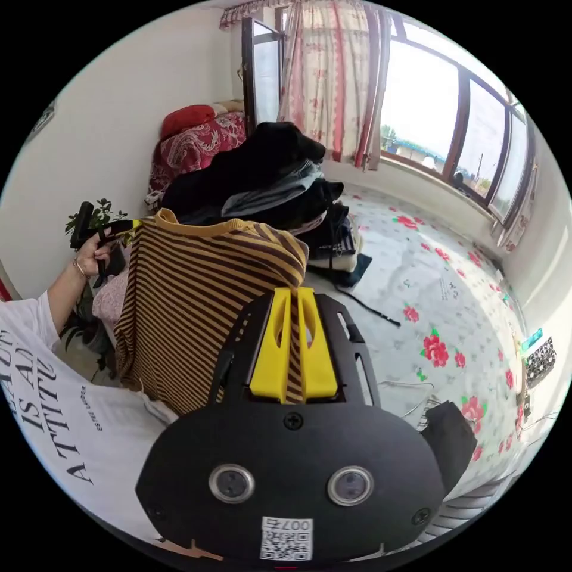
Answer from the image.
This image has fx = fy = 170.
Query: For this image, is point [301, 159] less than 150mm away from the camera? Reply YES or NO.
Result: NO
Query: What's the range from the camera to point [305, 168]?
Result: 367mm
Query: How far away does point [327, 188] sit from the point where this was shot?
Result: 405mm
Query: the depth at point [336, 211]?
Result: 478mm
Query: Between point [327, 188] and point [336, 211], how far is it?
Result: 91mm
